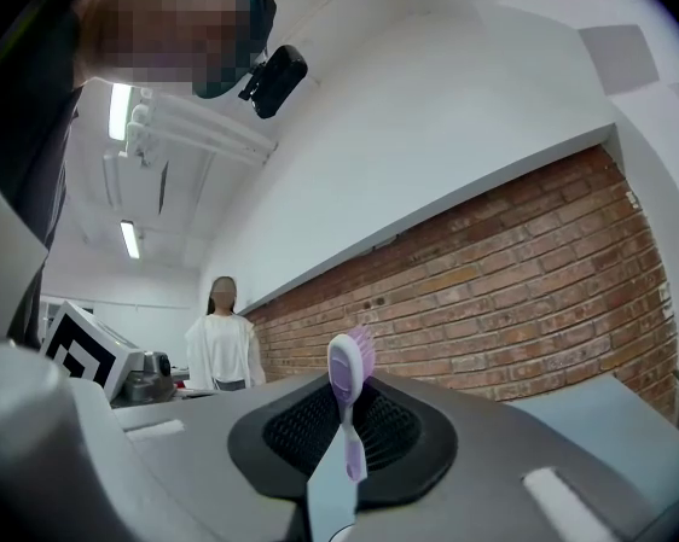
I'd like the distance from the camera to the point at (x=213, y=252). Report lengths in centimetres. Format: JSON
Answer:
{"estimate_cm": 274.5}
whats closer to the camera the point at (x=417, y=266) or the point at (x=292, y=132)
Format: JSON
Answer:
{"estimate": "point at (x=417, y=266)"}
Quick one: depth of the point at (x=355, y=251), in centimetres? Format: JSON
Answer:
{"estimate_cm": 75.6}
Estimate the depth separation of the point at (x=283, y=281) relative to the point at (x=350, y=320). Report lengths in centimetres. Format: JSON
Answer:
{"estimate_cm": 19.7}
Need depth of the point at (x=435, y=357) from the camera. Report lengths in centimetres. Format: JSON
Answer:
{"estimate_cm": 54.0}
